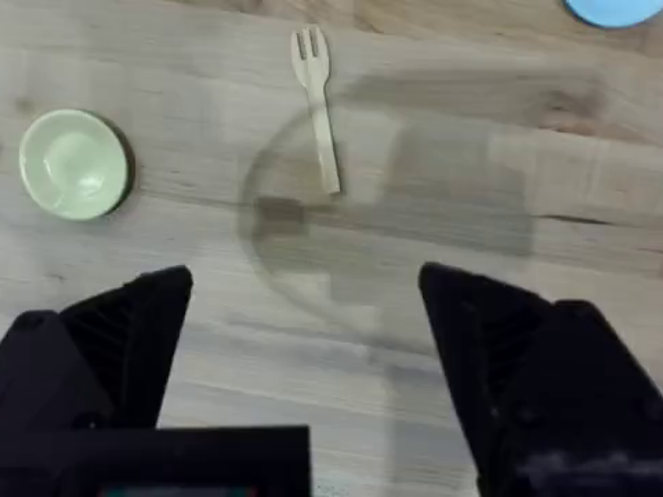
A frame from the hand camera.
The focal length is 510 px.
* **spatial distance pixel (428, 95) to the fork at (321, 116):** 75 millimetres
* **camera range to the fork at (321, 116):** 351 millimetres
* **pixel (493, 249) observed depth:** 377 millimetres
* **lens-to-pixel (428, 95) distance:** 352 millimetres
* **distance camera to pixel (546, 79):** 349 millimetres
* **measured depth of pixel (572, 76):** 349 millimetres
